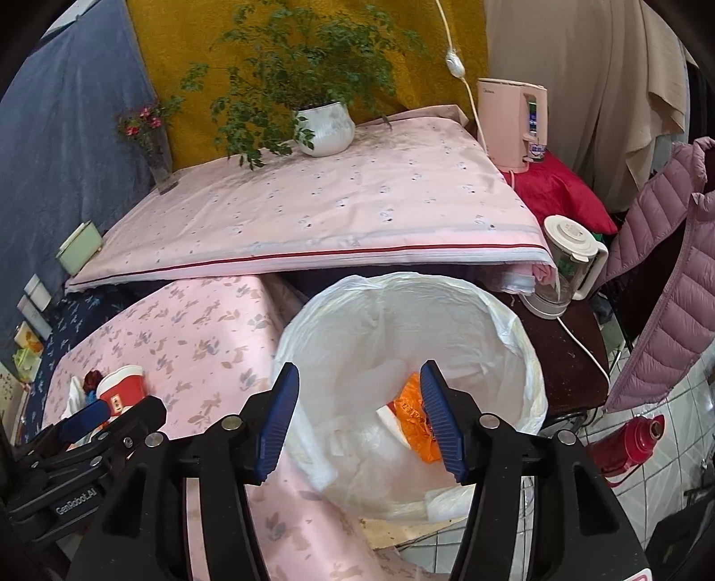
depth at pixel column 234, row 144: 517 millimeters
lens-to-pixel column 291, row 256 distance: 371 millimeters
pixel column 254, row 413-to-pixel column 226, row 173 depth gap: 673 millimeters
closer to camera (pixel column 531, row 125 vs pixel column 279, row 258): Pixel column 279, row 258
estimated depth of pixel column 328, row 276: 418 millimeters
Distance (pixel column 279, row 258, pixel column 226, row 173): 609 millimeters
